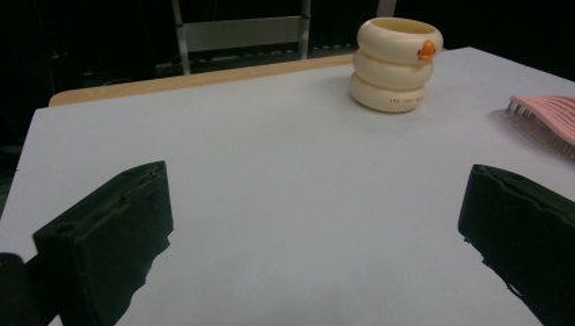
The z-distance from the camera to the pink vented hairbrush is 14.0 in.
In this image, the depth of the cup is roughly 13.0 in.
The vector from the cup at pixel 400,42 to the pink vented hairbrush at pixel 544,112 has a length of 7.9 in.
Measured across, the cup comes to 3.8 in.
